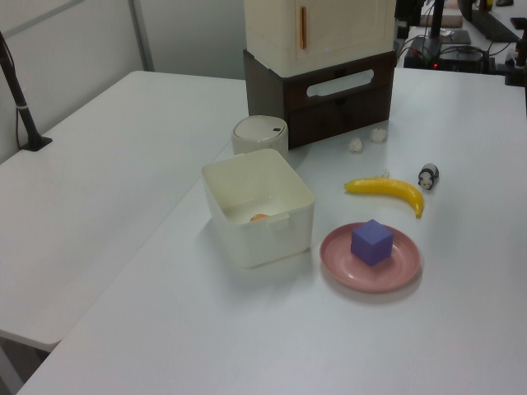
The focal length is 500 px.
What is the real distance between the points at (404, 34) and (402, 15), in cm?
4.5
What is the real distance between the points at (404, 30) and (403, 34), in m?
0.010
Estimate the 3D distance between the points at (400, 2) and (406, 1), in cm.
1.1
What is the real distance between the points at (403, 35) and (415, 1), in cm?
6.6
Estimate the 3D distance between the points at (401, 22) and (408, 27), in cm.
1.7
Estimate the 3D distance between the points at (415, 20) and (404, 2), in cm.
13.2
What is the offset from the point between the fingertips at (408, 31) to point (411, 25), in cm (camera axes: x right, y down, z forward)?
1.6, -2.5, 3.3
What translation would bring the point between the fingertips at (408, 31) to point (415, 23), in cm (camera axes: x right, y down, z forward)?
2.3, -2.6, 2.7
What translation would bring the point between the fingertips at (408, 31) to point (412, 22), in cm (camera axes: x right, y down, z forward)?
1.7, -2.9, 2.9
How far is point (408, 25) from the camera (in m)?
0.981
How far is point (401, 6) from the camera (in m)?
0.973
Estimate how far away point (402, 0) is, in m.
0.941
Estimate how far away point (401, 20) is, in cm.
97.2
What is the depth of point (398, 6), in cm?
94.9
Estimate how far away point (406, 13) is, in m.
0.947
